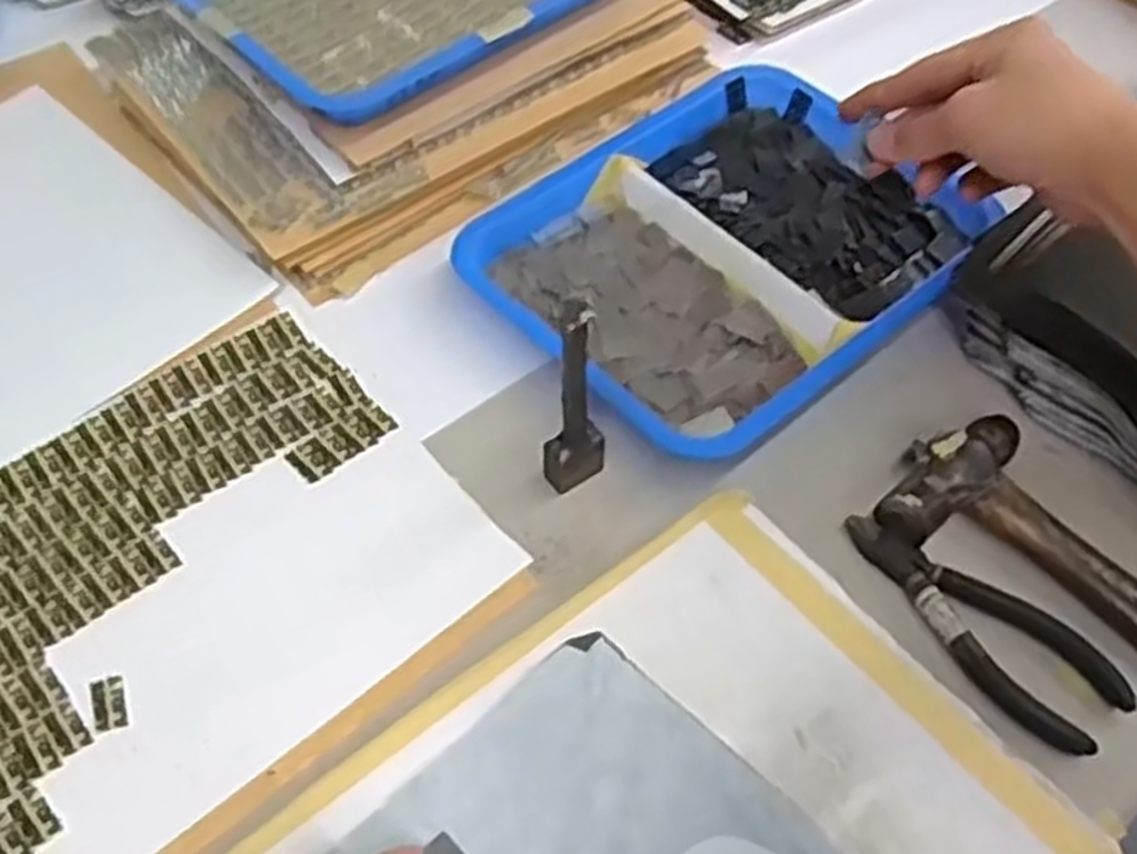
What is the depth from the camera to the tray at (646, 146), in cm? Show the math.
Edge pixels: (451, 264), (1001, 208)
True size parallel to the image plane ≈ 32.7 cm
Apparent size = √((1001 − 451)² + (264 − 208)²) = 553 px
Focal length ≈ 1010 px
Distance from the camera = focal length × true size / apparent size = 1010 × 32.7 / 553 = 59.7 cm
